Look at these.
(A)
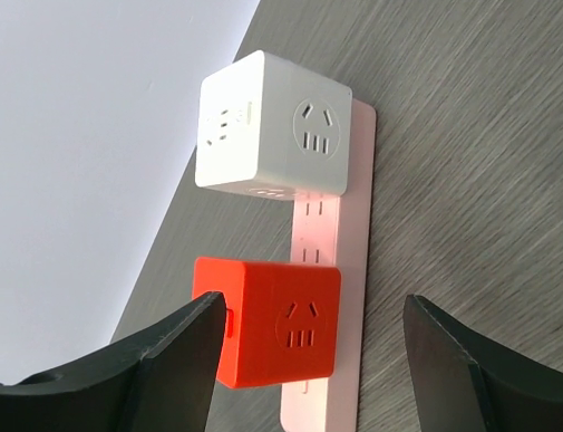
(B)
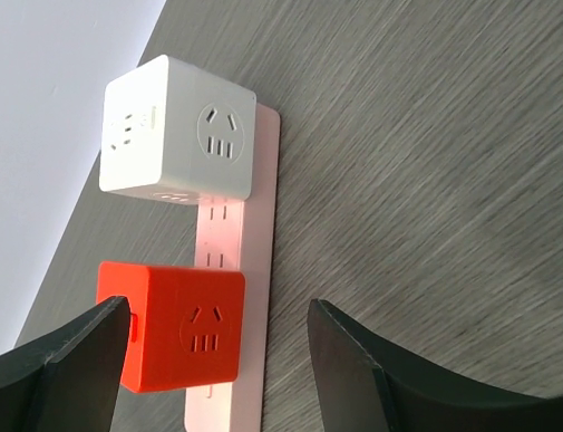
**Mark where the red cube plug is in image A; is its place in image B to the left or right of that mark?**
left

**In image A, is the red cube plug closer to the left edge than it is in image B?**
no

